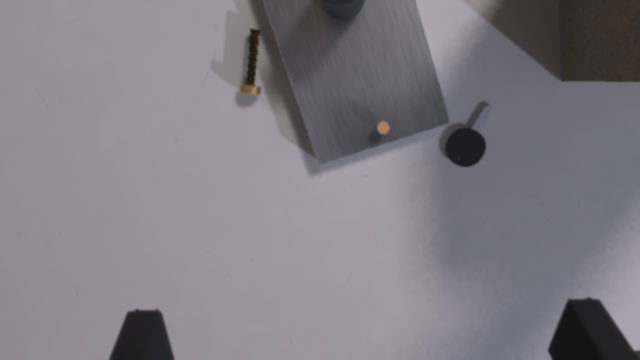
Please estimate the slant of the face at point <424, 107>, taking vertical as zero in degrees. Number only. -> 90
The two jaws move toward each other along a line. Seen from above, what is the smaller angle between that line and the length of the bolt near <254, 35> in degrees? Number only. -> 83
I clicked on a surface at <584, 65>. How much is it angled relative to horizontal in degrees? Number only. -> 90
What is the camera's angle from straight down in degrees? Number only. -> 12
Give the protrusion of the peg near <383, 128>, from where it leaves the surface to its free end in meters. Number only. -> 0.012
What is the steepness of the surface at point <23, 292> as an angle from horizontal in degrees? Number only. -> 0
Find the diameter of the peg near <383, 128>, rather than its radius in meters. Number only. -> 0.008
